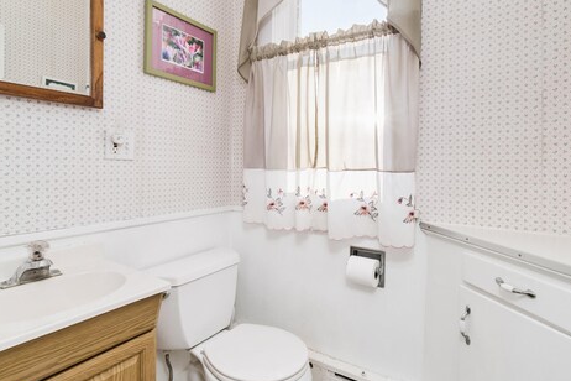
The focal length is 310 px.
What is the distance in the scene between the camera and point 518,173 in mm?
1138

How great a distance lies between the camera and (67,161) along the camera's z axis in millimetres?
1182

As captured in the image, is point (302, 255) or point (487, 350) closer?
point (487, 350)

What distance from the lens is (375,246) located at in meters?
1.43

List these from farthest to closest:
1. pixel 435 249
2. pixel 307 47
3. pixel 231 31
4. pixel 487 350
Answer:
1. pixel 231 31
2. pixel 307 47
3. pixel 435 249
4. pixel 487 350

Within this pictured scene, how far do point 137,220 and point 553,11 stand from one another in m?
1.82

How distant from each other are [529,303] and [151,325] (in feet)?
3.66

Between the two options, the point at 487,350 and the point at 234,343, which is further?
the point at 234,343

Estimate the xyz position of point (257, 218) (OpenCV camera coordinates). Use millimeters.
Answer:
(-151, 151, 1718)

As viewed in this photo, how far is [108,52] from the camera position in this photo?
1.28 metres

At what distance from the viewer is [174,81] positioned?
1.52 m

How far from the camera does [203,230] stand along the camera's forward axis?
1.73 metres

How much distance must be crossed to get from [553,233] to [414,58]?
839mm

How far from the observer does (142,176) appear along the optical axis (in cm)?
143

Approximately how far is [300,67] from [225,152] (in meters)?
0.67

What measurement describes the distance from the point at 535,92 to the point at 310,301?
133cm

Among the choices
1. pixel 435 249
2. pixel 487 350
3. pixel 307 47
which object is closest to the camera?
pixel 487 350

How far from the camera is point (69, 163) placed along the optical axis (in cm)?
119

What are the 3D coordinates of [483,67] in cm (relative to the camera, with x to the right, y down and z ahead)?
(78, -49, 119)

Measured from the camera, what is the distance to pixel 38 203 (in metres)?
1.12

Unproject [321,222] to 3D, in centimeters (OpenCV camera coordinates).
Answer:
(18, 15, 153)

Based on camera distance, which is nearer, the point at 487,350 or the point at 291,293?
the point at 487,350

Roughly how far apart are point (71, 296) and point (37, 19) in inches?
38.2
